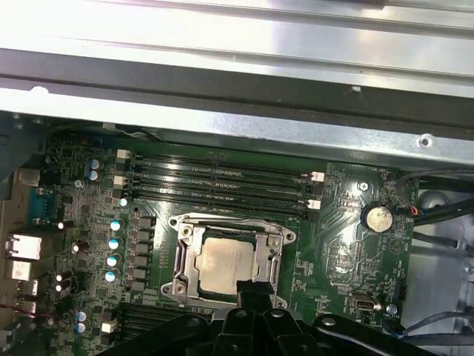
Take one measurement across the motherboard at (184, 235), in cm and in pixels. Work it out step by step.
Physical size ~ 29.0 cm
Opposite edges: (53, 246), (410, 217)
Size in pixels = sqrt((410 - 53)**2 + (246 - 217)**2) = 358 px
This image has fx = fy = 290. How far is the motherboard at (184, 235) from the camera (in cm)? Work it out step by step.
Depth = focal length * physical size / size in pixels = 290 * 29.0 / 358 = 23.5 cm
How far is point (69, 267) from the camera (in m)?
0.246
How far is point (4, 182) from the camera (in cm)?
20.9
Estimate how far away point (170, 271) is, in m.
0.242
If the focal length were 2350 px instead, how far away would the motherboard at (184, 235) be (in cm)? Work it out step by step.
Depth = focal length * physical size / size in pixels = 2350 * 29.0 / 358 = 190.4 cm
